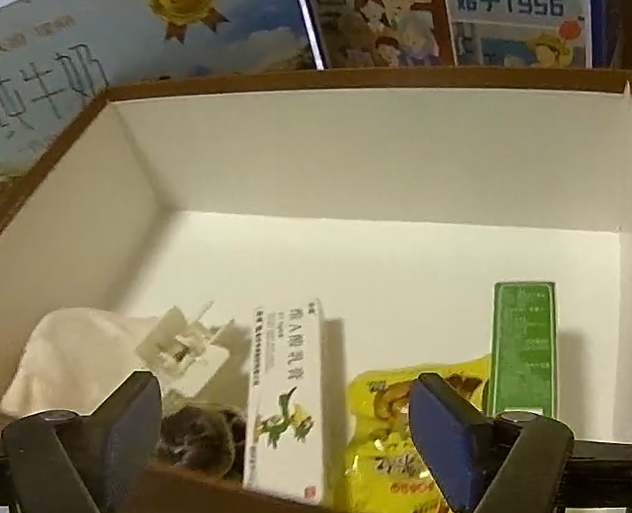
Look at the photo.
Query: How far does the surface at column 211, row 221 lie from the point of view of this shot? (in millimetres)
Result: ~487 millimeters
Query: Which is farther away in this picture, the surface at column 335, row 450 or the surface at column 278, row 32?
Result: the surface at column 278, row 32
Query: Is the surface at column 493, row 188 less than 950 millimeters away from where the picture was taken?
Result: yes
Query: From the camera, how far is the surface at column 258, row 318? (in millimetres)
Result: ~374 millimeters
